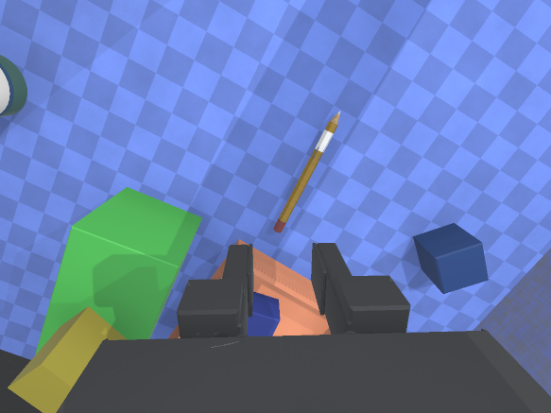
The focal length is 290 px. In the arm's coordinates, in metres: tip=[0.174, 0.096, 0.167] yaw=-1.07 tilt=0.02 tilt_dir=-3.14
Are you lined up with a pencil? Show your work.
Pencil: pixel (307, 173)
Spot straight below the gripper: (273, 181)
Offset right in the picture ≈ 0.032 m
Offset up in the picture ≈ 0.011 m
Picture right, in the arm's axes = (cos(yaw), sin(yaw)) = (cos(-1.07), sin(-1.07)) = (0.480, -0.877)
Picture up, in the arm's axes = (-sin(yaw), cos(yaw)) = (0.877, 0.480)
Move = offset right × picture right + offset up × picture up = 0.032 × (0.480, -0.877) + 0.011 × (0.877, 0.480) = (0.025, -0.023) m
Target = tip + move = (0.174, 0.096) + (0.025, -0.023) = (0.199, 0.073) m
Distance to move = √(0.025² + (-0.023)²) = 0.034 m
Lined up (within 0.02 m)? 0.034 ≥ 0.02, so no
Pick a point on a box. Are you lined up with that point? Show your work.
Box: pixel (122, 264)
Spot straight below the gripper: (273, 181)
Offset right in the picture ≈ -0.114 m
Offset up in the picture ≈ -0.035 m
Picture right, in the arm's axes = (cos(yaw), sin(yaw)) = (cos(-1.07), sin(-1.07)) = (0.480, -0.877)
Picture up, in the arm's axes = (-sin(yaw), cos(yaw)) = (0.877, 0.480)
Move = offset right × picture right + offset up × picture up = -0.114 × (0.480, -0.877) + (-0.035) × (0.877, 0.480) = (-0.085, 0.083) m
Target = tip + move = (0.174, 0.096) + (-0.085, 0.083) = (0.089, 0.179) m
Distance to move = √((-0.085)² + 0.083²) = 0.119 m
Lined up (within 0.02 m)? 0.119 ≥ 0.02, so no
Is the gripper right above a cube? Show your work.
Cube: pixel (451, 258)
Spot straight below the gripper: (273, 181)
Offset right in the picture ≈ 0.162 m
Offset up in the picture ≈ -0.062 m
Picture right, in the arm's axes = (cos(yaw), sin(yaw)) = (cos(-1.07), sin(-1.07)) = (0.480, -0.877)
Picture up, in the arm's axes = (-sin(yaw), cos(yaw)) = (0.877, 0.480)
Move = offset right × picture right + offset up × picture up = 0.162 × (0.480, -0.877) + (-0.062) × (0.877, 0.480) = (0.023, -0.172) m
Target = tip + move = (0.174, 0.096) + (0.023, -0.172) = (0.197, -0.076) m
Distance to move = √(0.023² + (-0.172)²) = 0.174 m
Lined up (within 0.02 m)? 0.174 ≥ 0.02, so no
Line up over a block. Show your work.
Block: pixel (264, 316)
Spot straight below the gripper: (273, 181)
Offset right in the picture ≈ -0.010 m
Offset up in the picture ≈ -0.131 m
Picture right, in the arm's axes = (cos(yaw), sin(yaw)) = (cos(-1.07), sin(-1.07)) = (0.480, -0.877)
Picture up, in the arm's axes = (-sin(yaw), cos(yaw)) = (0.877, 0.480)
Move = offset right × picture right + offset up × picture up = -0.010 × (0.480, -0.877) + (-0.131) × (0.877, 0.480) = (-0.120, -0.054) m
Target = tip + move = (0.174, 0.096) + (-0.120, -0.054) = (0.054, 0.042) m
Distance to move = √((-0.120)² + (-0.054)²) = 0.132 m
Lined up to begin with (within 0.02 m)? 0.132 ≥ 0.02, so no
